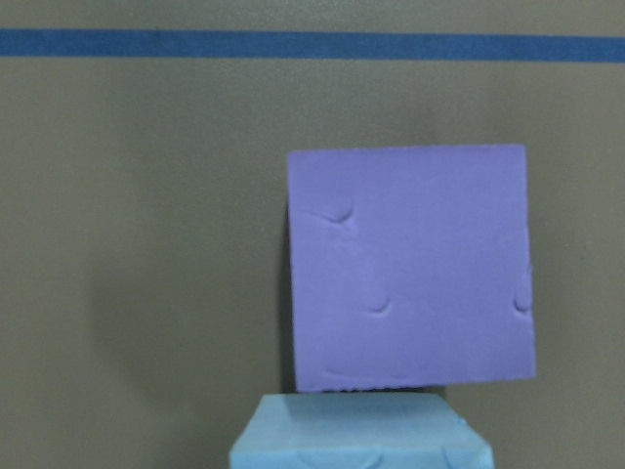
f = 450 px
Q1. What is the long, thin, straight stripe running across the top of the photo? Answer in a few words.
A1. A strip of tape

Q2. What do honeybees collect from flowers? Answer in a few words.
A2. Nectar and pollen

Q3. What's the as-the-crow-flies distance from the blue block at (359, 436) to the purple block at (410, 269)? Use mm. Roughly is fine.
A3. Roughly 42 mm.

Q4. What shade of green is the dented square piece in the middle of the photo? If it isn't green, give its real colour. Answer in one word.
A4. Purple

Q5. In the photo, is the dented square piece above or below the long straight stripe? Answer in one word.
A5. Below

